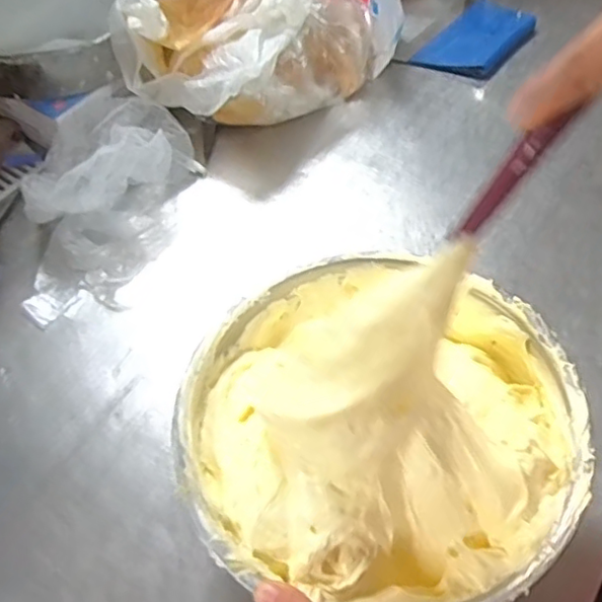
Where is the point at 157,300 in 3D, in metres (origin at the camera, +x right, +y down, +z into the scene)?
(-0.137, 0.000, 0.606)

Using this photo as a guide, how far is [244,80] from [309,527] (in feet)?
1.482

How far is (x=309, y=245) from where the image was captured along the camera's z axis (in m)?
0.643

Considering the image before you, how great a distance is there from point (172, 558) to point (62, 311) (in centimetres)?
26.2

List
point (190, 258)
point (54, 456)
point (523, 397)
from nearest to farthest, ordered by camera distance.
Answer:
point (523, 397) < point (54, 456) < point (190, 258)

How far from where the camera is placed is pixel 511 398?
0.445 metres

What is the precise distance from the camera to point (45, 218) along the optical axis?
0.636 meters

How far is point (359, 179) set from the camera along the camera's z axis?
0.684 metres

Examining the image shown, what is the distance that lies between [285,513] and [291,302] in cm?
17.5

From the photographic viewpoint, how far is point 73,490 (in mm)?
504

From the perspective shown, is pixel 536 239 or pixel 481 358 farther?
pixel 536 239

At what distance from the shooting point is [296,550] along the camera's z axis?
37.0cm

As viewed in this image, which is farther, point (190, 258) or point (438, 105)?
point (438, 105)

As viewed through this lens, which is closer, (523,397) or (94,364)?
(523,397)

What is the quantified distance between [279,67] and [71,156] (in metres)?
0.243

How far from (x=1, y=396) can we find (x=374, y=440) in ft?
1.182

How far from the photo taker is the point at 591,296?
1.940 ft

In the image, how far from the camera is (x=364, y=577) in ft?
1.194

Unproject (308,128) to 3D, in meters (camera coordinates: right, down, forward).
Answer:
(0.009, -0.204, 0.747)

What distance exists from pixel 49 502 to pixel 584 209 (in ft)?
1.865

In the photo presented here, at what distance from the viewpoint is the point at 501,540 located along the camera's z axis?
1.235 ft

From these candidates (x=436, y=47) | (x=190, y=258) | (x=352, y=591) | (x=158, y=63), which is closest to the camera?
(x=352, y=591)

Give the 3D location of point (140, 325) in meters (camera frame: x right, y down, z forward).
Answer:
(-0.151, 0.023, 0.593)
